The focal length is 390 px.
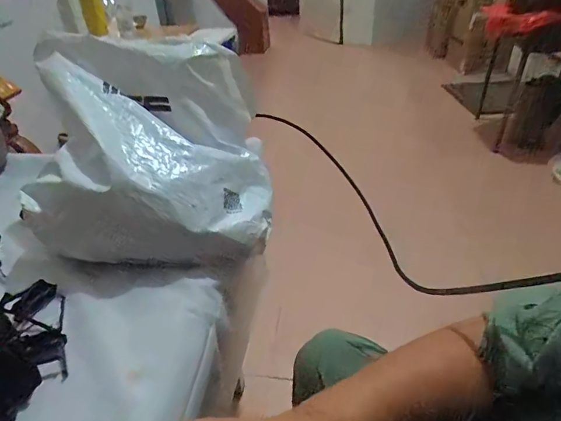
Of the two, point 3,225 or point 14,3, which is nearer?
point 3,225

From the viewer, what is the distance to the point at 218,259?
0.446m

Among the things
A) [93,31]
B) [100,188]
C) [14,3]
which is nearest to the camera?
[100,188]

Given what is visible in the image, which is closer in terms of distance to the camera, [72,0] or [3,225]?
[3,225]

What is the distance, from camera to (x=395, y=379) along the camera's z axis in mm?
295

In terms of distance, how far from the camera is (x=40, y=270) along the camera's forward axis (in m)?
0.453

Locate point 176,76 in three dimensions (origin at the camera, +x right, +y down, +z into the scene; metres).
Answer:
(-0.131, -0.169, 0.492)

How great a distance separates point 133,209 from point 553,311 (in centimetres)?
38.0

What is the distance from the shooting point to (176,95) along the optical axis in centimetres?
49.7

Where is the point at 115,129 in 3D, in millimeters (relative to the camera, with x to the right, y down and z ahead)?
(-191, -94, 451)

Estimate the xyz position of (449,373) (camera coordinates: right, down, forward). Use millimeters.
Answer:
(125, 121, 289)

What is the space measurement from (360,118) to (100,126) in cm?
38.8

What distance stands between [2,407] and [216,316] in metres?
0.194

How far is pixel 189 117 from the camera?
510 mm

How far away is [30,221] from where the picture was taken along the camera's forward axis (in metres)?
0.442

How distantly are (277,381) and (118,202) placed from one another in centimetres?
69.3

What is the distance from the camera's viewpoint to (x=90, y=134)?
432mm

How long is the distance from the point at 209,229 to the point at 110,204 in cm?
10.8

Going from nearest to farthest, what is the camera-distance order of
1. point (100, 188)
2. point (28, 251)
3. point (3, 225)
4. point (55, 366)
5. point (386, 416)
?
point (386, 416) → point (55, 366) → point (100, 188) → point (28, 251) → point (3, 225)

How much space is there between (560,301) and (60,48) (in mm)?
592

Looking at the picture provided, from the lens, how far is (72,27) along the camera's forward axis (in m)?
1.919

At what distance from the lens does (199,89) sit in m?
0.517

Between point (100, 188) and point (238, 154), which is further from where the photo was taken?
point (238, 154)
